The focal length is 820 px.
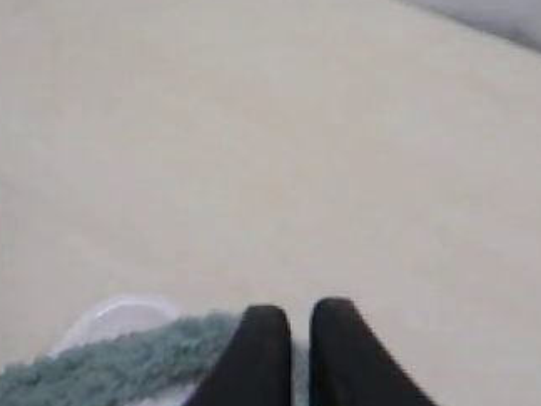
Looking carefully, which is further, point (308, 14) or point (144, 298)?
point (308, 14)

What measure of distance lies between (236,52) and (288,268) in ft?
0.524

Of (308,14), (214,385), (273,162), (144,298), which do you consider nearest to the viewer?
(214,385)

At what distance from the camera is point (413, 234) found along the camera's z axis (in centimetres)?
44.8

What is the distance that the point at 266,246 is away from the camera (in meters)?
0.435

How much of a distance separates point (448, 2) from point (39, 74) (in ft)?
0.896

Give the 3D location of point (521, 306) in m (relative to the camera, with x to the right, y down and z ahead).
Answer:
(0.129, 0.053, 0.428)

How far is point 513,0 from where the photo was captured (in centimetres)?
53.1

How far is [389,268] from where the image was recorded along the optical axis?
43.4 cm

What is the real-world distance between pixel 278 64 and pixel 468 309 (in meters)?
0.194

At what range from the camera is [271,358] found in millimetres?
98

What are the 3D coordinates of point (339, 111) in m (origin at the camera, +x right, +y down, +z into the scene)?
(0.042, -0.056, 0.496)

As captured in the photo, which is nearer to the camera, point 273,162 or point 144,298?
point 144,298

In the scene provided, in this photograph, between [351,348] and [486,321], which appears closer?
[351,348]

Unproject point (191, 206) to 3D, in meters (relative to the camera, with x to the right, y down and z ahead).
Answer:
(-0.043, 0.002, 0.446)

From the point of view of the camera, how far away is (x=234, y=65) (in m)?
0.511

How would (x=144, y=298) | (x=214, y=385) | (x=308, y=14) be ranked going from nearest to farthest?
1. (x=214, y=385)
2. (x=144, y=298)
3. (x=308, y=14)

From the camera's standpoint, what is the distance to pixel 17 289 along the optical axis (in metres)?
0.408

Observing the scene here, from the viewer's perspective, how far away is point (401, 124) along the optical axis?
0.494 meters

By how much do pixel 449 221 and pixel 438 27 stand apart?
0.158 metres

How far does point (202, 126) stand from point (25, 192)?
10.7cm

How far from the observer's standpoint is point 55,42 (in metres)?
0.509

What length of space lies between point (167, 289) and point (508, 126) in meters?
0.232
